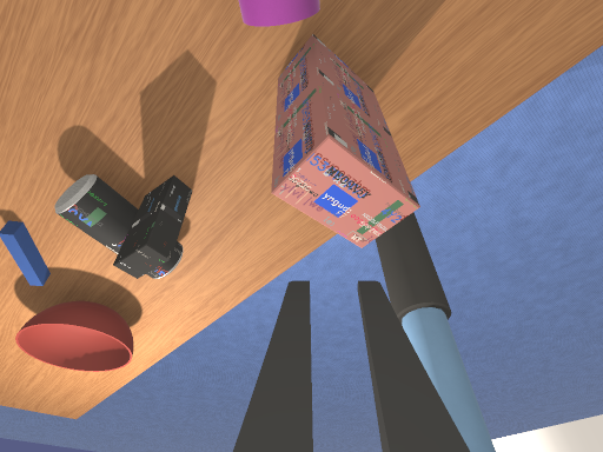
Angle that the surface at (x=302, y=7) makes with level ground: 34 degrees
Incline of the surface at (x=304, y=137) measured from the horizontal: 90 degrees
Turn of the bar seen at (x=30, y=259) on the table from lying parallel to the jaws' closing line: 79 degrees
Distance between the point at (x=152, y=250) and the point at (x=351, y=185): 8.0 in
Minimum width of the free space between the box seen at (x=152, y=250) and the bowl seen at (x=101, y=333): 8.1 in
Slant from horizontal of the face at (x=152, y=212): 90 degrees
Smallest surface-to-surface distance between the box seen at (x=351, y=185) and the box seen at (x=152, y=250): 6.1 in
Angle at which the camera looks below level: 45 degrees
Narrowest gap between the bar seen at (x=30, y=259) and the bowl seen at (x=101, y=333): 1.5 in
